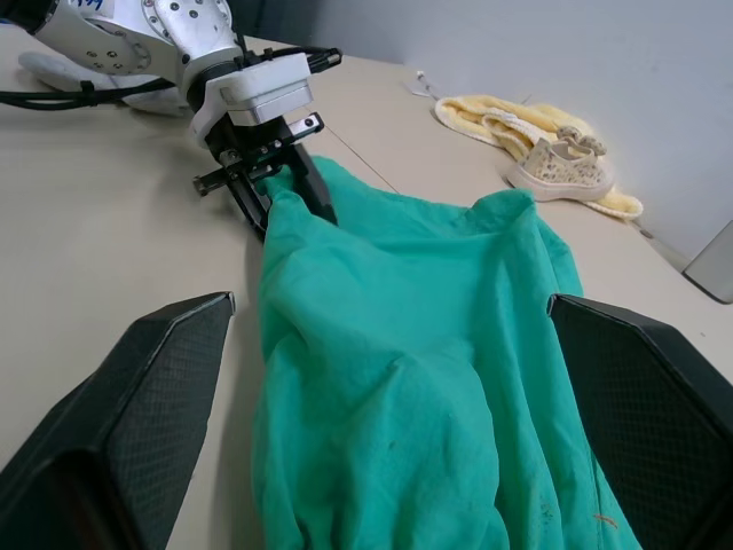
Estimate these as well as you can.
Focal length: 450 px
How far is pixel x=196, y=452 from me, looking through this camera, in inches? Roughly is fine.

roughly 3 in

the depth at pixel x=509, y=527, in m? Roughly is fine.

roughly 0.17 m

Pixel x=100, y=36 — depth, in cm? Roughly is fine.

roughly 27 cm

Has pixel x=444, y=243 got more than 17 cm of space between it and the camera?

yes

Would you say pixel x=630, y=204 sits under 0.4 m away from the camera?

no

